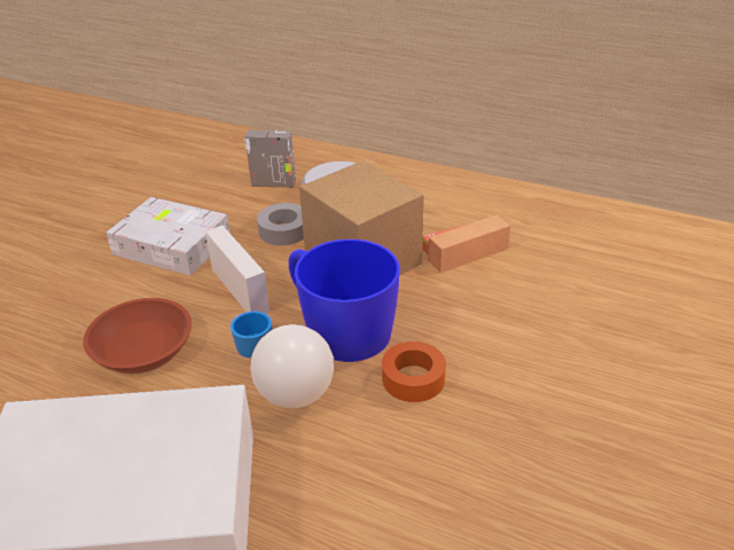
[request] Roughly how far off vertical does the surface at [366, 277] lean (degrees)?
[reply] About 6°.
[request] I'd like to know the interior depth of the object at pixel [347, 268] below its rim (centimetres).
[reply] About 6.6 cm.
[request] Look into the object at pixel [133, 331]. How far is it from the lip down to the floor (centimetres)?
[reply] About 1.6 cm.
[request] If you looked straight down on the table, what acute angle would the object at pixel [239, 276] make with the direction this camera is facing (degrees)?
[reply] About 32°.
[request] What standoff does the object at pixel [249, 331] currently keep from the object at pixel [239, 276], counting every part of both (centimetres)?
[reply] About 1.9 cm.
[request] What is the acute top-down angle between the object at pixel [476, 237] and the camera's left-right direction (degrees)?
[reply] About 28°.
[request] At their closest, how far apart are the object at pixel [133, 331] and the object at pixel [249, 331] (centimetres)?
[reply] About 3.7 cm.
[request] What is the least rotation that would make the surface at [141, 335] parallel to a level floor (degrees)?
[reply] About 0°.
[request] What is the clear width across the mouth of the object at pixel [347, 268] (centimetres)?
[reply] About 8.5 cm.
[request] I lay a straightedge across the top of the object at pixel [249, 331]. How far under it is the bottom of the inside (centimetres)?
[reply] About 2.3 cm.
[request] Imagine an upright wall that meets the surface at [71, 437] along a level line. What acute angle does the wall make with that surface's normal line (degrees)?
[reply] About 0°.
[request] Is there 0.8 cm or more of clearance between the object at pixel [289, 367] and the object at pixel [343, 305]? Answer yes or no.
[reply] Yes.
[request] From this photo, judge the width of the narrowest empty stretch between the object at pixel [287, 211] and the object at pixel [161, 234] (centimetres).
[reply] About 3.1 cm.
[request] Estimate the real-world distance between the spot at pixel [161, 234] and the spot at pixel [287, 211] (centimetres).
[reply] About 13.9 cm.
